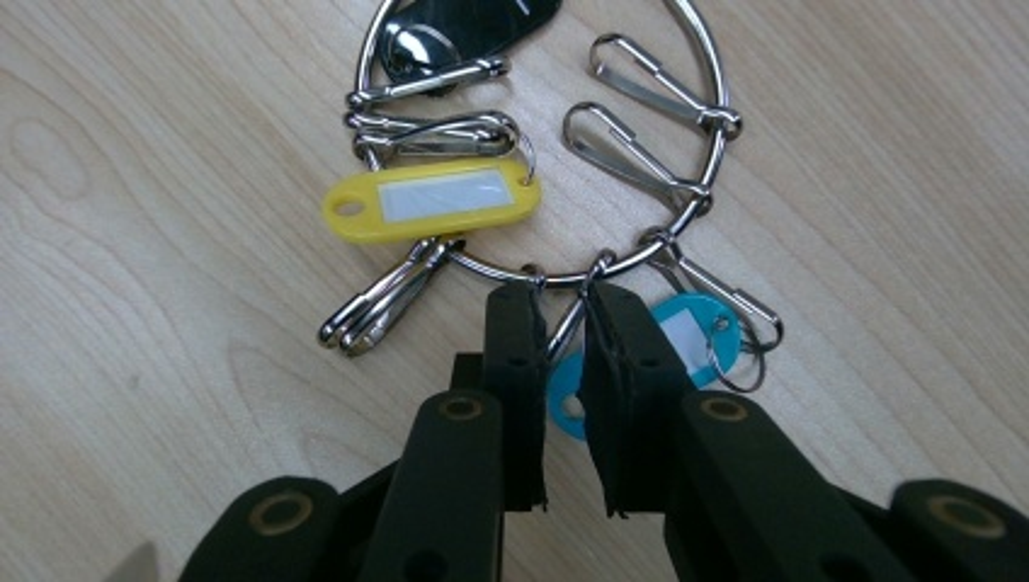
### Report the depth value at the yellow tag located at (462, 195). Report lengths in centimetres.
Estimated at 11.6 centimetres.

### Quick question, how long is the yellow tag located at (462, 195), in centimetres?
I'd say 4.7 centimetres.

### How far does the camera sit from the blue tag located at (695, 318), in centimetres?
I'd say 12.1 centimetres.

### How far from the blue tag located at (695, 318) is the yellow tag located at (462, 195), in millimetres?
Roughly 60 millimetres.

